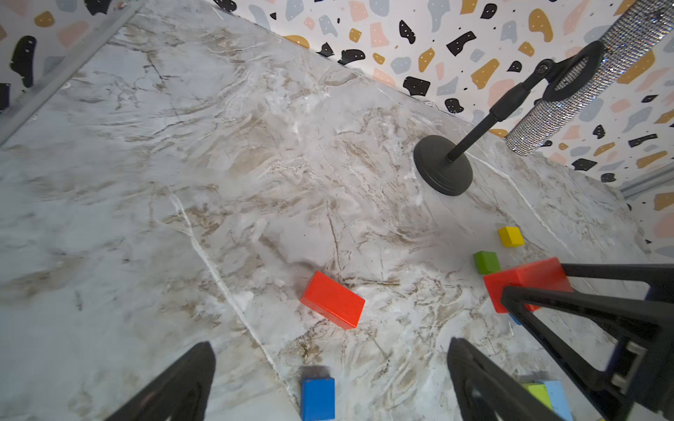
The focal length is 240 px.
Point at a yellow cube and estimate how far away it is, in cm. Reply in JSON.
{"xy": [511, 235], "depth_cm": 39.2}
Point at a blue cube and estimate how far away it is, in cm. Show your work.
Pixel: (317, 388)
Endpoints: (301, 399), (335, 399)
Apparent size = 335 - 301 = 34 px
Physical size ≈ 3.1 cm
Depth = focal length × physical size / apparent size = 240 × 3.1 / 34 = 21.9 cm
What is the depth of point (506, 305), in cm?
18.4
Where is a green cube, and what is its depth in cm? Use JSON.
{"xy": [488, 264], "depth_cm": 35.0}
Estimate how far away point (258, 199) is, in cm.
29.3
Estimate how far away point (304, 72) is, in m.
0.414
